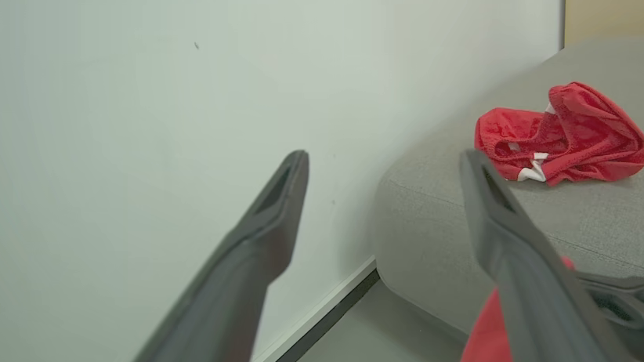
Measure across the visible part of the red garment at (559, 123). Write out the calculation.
Real span ~ 12.5 cm
Endpoints: (557, 86), (564, 179)
Span in pixels = sqrt((564 - 557)**2 + (179 - 86)**2) = 93 px
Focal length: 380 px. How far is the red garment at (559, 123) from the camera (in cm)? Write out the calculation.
Distance from the camera = focal length * real span / span in pixels = 380 * 12.5 / 93 = 51.1 cm
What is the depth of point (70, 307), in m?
0.426
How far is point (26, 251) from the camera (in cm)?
38.8
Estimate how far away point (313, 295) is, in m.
0.733
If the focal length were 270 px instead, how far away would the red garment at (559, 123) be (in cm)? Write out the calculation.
Distance from the camera = focal length * real span / span in pixels = 270 * 12.5 / 93 = 36.3 cm
